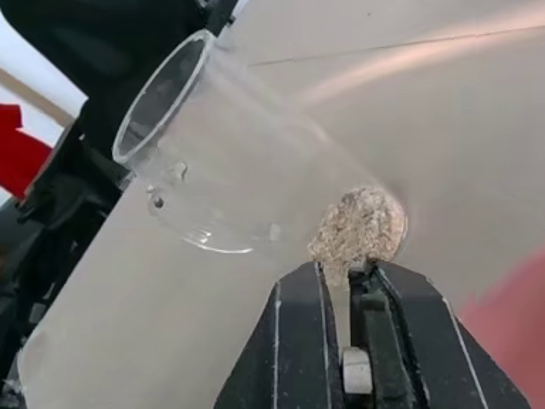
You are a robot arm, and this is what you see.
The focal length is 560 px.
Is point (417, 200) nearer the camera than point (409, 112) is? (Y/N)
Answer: Y
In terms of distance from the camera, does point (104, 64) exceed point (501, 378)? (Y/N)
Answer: Y
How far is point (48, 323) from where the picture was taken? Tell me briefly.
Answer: Depth: 62 centimetres.
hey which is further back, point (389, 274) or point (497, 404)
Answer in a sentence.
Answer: Point (389, 274) is the farther one.
